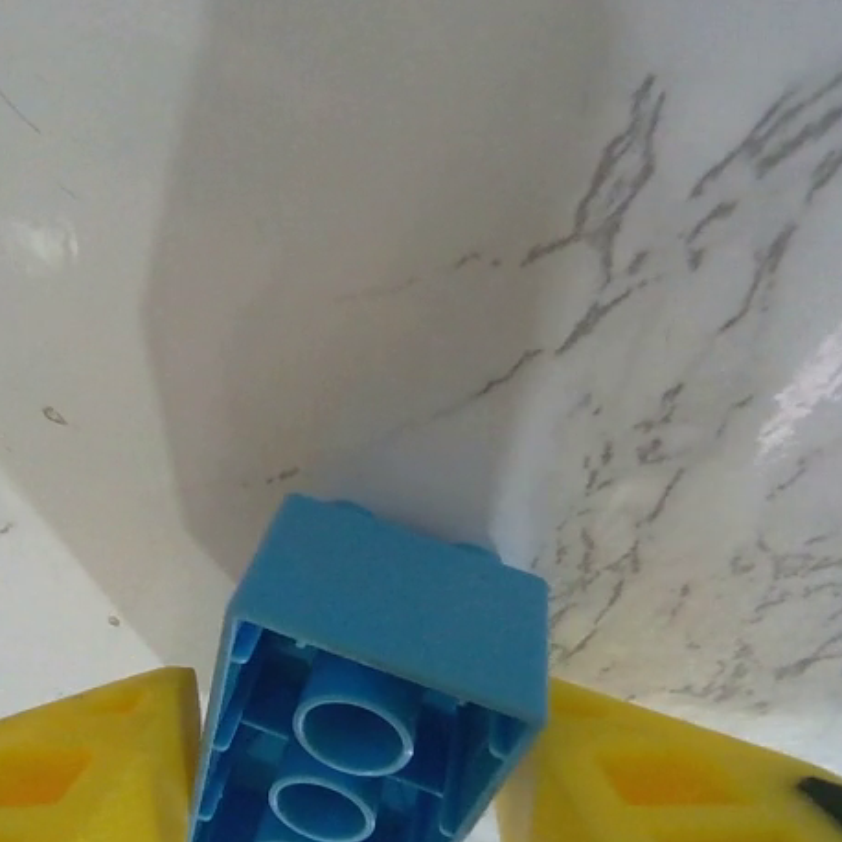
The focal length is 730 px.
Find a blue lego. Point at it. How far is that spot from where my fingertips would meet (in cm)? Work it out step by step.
Where the fingertips would meet: pixel (346, 708), depth ≈ 9.3 cm
Blue lego: pixel (381, 688), depth ≈ 7.2 cm
Forward = object depth - fingertip depth = 7.2 - 9.3 = -2.1 cm
Right of the fingertips ≈ 0.3 cm
Down from the fingertips ≈ -1.0 cm
Total distance = √(forward² + right² + down²) = √((-2.1)² + 0.3² + (-1.0)²) = 2.3 cm
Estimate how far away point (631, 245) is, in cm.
6.6
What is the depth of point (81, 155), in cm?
7.4
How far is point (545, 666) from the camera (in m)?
0.069
